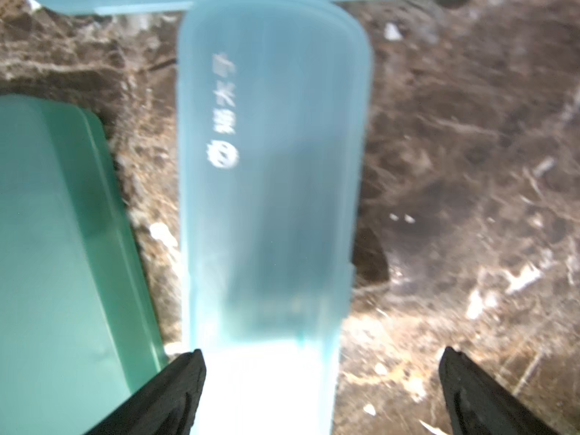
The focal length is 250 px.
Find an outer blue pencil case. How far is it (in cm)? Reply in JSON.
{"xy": [274, 58], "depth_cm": 10.9}
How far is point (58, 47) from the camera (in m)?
0.11
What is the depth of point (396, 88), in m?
0.11
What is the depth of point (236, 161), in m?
0.12
